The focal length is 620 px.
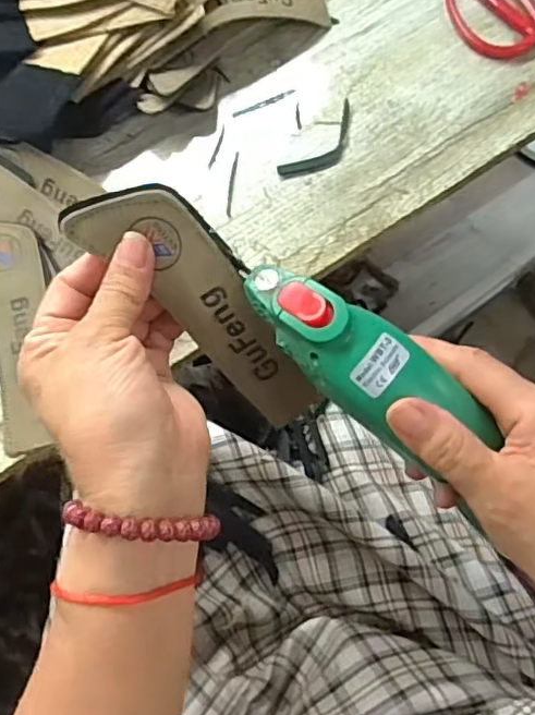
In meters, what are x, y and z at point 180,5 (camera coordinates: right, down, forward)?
(-0.059, -0.237, 0.410)

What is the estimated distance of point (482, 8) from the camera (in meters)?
0.480

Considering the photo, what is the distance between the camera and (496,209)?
1056mm

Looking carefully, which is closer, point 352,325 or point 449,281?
point 352,325

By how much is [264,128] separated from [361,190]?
0.280 feet

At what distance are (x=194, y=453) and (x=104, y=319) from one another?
0.219ft

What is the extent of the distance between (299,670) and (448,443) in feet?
0.663

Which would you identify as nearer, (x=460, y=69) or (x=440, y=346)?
(x=440, y=346)

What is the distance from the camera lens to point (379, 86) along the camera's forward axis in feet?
1.516

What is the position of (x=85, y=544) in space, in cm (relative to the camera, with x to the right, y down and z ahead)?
(-6.8, 7.0, 23.7)

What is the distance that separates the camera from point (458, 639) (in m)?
0.374

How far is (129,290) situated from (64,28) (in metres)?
0.257

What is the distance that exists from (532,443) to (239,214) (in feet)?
0.820

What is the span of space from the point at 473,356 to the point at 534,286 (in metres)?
0.623

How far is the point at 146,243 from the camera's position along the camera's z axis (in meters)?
0.275

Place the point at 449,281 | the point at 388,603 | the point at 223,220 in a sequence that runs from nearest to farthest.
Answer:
the point at 388,603 → the point at 223,220 → the point at 449,281

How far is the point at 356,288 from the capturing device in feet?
3.266

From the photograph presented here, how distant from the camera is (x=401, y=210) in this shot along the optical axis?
0.427 m

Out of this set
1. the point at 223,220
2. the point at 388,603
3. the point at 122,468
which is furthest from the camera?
the point at 223,220

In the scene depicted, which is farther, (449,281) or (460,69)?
(449,281)

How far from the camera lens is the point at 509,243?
40.02 inches

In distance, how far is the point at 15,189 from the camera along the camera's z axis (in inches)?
16.52

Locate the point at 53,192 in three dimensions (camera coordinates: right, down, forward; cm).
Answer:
(-14.6, -11.3, 42.0)
